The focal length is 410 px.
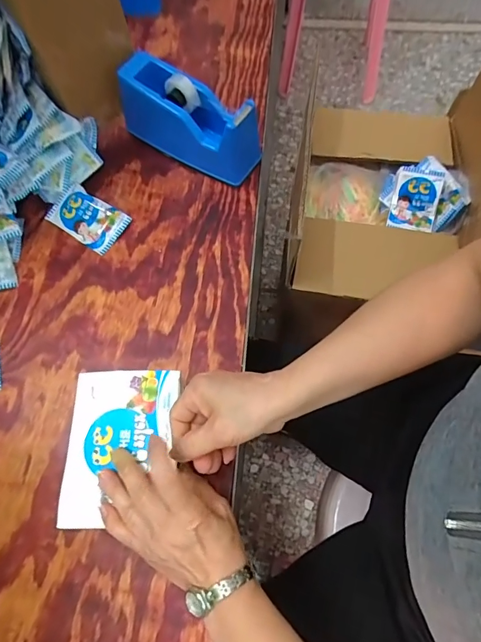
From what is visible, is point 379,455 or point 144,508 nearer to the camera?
point 144,508

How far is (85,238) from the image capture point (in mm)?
578

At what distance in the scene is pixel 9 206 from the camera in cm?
57.1

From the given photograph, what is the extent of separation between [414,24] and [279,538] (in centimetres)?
228.2

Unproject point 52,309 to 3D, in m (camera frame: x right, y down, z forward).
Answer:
(-0.244, -0.015, 0.538)

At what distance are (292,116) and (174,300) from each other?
1.406 m

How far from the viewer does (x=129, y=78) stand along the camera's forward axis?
0.569 metres

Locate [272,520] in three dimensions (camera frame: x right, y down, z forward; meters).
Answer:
(0.078, 0.477, 0.994)

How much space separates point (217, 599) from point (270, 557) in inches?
28.03

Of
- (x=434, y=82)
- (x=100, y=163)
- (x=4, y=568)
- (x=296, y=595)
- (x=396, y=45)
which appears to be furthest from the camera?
(x=396, y=45)

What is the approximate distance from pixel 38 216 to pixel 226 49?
46.4 cm

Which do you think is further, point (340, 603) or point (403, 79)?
point (403, 79)

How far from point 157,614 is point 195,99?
61.7cm

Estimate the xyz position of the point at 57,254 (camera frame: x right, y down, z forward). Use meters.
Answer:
(-0.252, -0.091, 0.572)

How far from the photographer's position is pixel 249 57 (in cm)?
75.7

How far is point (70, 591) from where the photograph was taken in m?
0.409

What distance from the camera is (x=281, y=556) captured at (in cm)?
95.9

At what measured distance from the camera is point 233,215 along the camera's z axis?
59.0 cm

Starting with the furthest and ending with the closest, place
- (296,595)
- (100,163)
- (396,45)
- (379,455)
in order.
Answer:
(396,45) > (100,163) > (379,455) > (296,595)

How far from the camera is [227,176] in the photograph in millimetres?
601

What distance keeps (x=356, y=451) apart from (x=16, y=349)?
457mm

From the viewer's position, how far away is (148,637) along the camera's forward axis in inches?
15.50

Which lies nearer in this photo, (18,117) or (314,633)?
(314,633)
